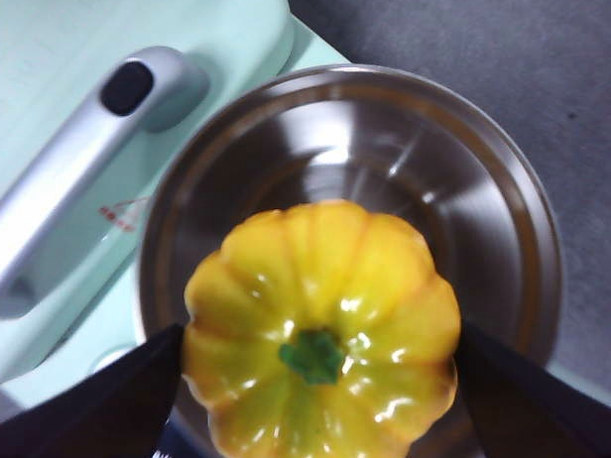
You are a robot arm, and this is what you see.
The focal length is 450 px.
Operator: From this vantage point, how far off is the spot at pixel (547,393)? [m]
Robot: The depth is 0.082 meters.
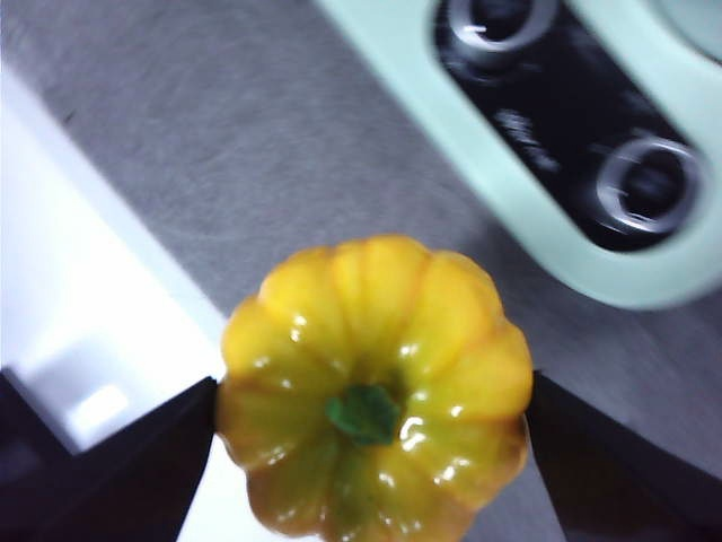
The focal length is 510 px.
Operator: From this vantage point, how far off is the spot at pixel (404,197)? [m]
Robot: The depth is 0.265 meters.
